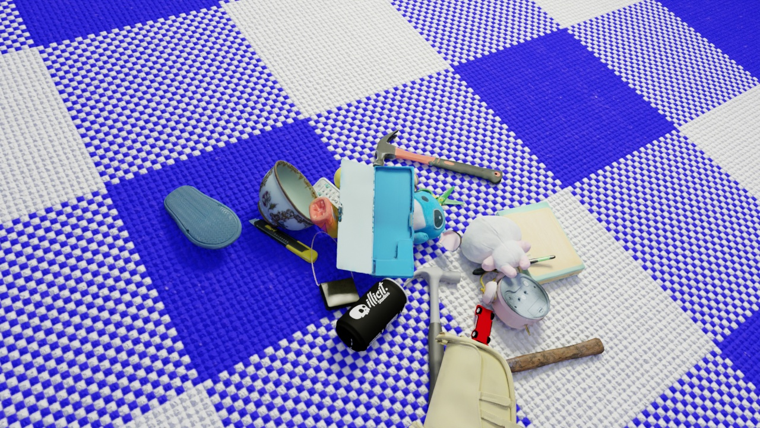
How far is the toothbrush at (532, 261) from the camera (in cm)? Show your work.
Edges: (472, 272), (554, 258)
True size across the line of sight ≈ 18.7 cm
Size in the image = √((554 - 472)² + (272 - 258)²) = 83 px
Focal length ≈ 540 px
Distance from the camera = focal length · true size / size in the image = 540 · 18.7 / 83 = 121.7 cm
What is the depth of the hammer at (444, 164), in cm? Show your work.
Edges: (375, 152), (502, 172)
True size across the line of sight ≈ 32.6 cm
Size in the image = √((502 - 375)² + (172 - 152)²) = 129 px
Distance from the camera = focal length · true size / size in the image = 540 · 32.6 / 129 = 136.5 cm
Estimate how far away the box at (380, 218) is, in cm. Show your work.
Edges: (375, 165), (375, 276)
True size across the line of sight ≈ 23.4 cm
Size in the image = 276 - 165 = 111 px
Distance from the camera = focal length · true size / size in the image = 540 · 23.4 / 111 = 113.8 cm
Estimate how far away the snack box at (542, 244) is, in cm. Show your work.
Edges: (522, 205), (560, 279)
True size across the line of sight ≈ 19.6 cm
Size in the image = √((560 - 522)² + (279 - 205)²) = 83 px
Distance from the camera = focal length · true size / size in the image = 540 · 19.6 / 83 = 127.5 cm
